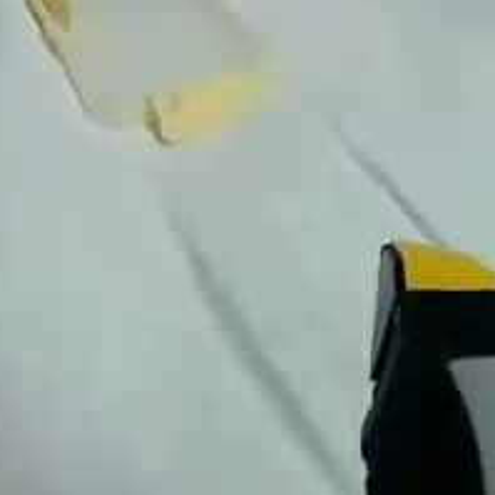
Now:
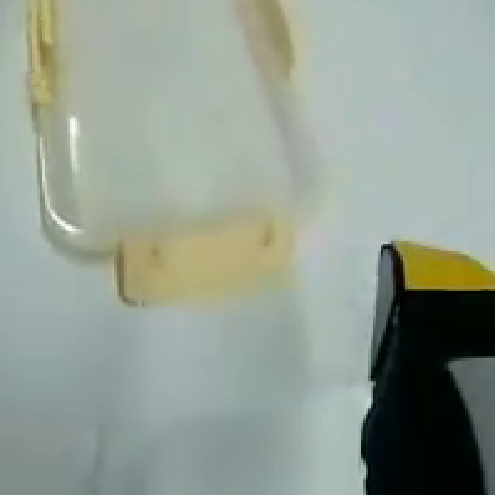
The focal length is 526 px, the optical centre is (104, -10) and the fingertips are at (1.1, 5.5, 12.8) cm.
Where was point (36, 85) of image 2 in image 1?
[51, 32]
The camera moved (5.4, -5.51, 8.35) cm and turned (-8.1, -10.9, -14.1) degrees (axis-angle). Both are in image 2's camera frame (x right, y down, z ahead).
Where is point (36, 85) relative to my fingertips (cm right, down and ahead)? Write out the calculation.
Same point in image 1: (51, 32)
Lens distortion: small
With the camera's turn undone = (51, 32) rotated by (8.1, 10.9, 14.1) degrees = (151, -44)
Disparity in y = -44 - 85 = -129 px
Pixels from centre = -44 - (-10) = -34 px
Depth = (focal length * move down - pixels from centre * move ahead) / disparity = (526 * (-5.51) - (-34) * 8.35) / (-129) = (-2898.26 - (-283.9)) / (-129) = -2614.36 / (-129) = 20.3 cm
Right of the camera ~ -2.7 cm
Down from the camera ~ 3.8 cm
From the fingertips = (right, down, depth) - fingertips = (-2.7, 3.8, 20.3) - (1.1, 5.5, 12.8) = (-3.8, -1.7, 7.5) cm
Would closing now pinch that exact spot? no
